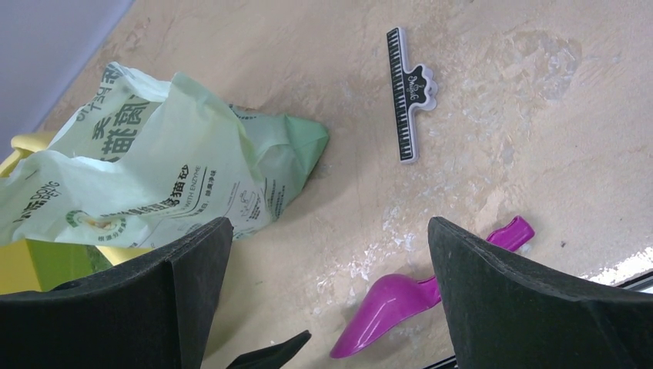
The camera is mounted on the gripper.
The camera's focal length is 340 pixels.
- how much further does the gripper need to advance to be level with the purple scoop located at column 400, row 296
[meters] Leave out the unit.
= 0.035
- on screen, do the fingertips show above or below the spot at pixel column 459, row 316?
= above
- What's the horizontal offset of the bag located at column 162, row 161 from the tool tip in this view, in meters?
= left by 0.108
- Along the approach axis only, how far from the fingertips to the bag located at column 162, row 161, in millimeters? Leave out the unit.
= 67
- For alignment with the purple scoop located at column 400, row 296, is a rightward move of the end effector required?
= yes
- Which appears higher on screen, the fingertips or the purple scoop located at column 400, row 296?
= the fingertips
